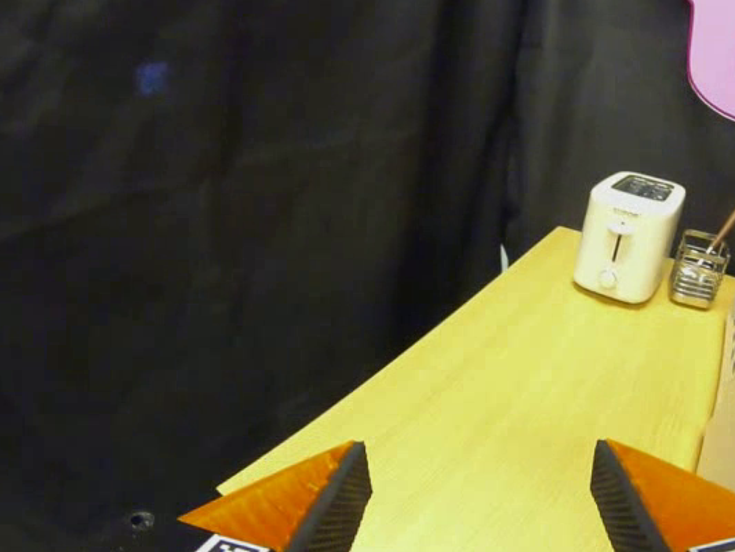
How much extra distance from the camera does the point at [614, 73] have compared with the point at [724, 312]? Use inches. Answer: ~5.0 in.
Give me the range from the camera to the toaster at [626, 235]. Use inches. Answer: ~19.2 in.
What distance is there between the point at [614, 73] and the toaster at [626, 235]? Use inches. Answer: ~15.2 in.
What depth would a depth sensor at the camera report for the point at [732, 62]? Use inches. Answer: ~17.5 in.
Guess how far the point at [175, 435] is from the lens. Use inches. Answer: ~18.1 in.
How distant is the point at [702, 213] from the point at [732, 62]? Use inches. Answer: ~12.4 in.
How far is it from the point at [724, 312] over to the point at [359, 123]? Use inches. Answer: ~23.8 in.
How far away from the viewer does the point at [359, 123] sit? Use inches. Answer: ~20.8 in.
